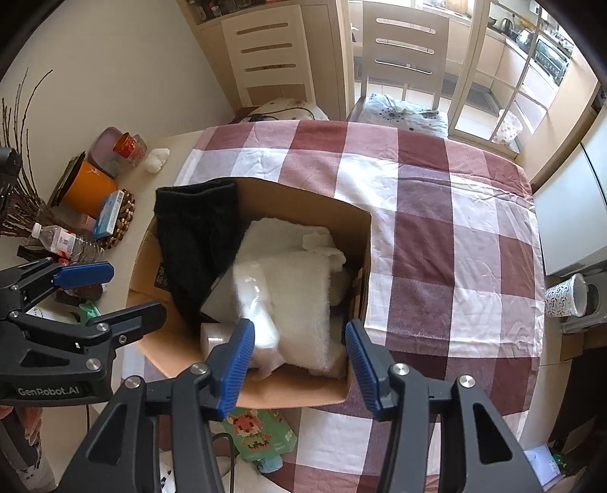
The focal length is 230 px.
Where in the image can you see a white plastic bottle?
(254, 303)

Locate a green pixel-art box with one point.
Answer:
[261,432]

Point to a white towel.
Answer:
(299,280)

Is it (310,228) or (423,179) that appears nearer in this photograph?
(310,228)

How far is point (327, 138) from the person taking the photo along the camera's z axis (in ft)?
1.324

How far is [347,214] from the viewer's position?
202 mm

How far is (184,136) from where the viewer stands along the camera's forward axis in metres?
0.453

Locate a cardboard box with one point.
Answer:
(360, 235)

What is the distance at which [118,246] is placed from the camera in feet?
1.308

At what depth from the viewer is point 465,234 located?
1.112 ft

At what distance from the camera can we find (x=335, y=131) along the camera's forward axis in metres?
0.407

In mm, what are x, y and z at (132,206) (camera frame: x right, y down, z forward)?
(-378, -114, 406)

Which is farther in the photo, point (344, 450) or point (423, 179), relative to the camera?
point (423, 179)

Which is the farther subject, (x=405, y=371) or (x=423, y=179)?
(x=423, y=179)

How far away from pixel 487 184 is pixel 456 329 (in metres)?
0.306

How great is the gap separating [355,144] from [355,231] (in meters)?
0.267

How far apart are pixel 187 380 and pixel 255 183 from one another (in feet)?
0.571

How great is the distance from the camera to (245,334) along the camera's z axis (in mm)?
109

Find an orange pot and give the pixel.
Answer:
(89, 189)

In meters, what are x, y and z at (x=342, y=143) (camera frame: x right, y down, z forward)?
(0.072, -0.216, 0.399)

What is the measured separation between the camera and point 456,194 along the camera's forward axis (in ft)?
1.167

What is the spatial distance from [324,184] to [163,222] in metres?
0.264

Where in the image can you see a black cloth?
(197, 231)
